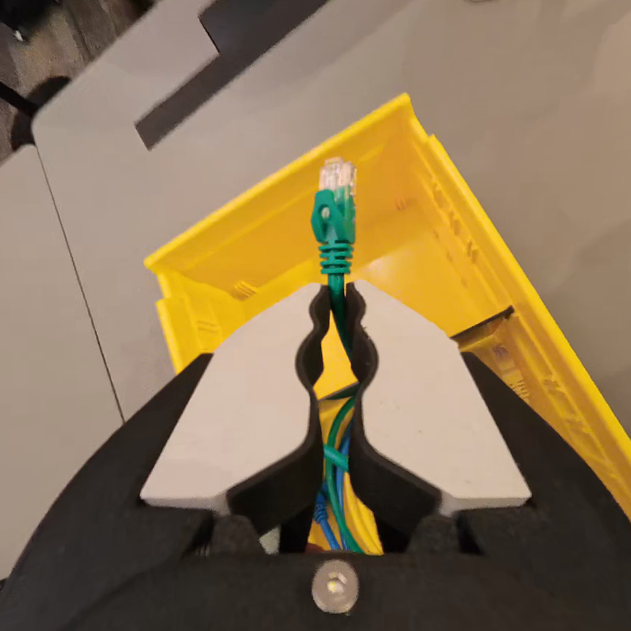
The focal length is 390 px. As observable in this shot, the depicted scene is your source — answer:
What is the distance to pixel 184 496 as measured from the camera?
0.212 ft

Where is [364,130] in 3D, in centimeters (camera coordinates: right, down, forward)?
(3.2, -11.7, 24.4)

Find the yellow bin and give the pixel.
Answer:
[451, 236]

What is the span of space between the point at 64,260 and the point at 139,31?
11.92 inches

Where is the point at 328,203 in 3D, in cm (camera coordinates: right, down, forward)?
(0.5, -3.7, 12.8)

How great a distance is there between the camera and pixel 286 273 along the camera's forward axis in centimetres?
36.1

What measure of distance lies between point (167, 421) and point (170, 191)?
1.353 ft

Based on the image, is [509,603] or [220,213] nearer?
[509,603]

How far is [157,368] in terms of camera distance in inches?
15.86

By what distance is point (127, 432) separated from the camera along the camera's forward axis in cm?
7.6

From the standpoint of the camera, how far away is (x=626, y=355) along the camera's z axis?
252mm

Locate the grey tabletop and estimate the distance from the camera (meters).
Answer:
(526,105), 0.308 meters

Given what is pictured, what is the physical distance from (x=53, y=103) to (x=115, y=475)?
0.650 m

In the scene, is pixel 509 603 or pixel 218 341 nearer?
pixel 509 603

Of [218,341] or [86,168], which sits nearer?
[218,341]

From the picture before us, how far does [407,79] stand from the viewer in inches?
13.91

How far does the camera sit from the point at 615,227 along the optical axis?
0.269m

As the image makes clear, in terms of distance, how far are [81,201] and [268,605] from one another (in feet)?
1.790

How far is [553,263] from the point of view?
0.279m
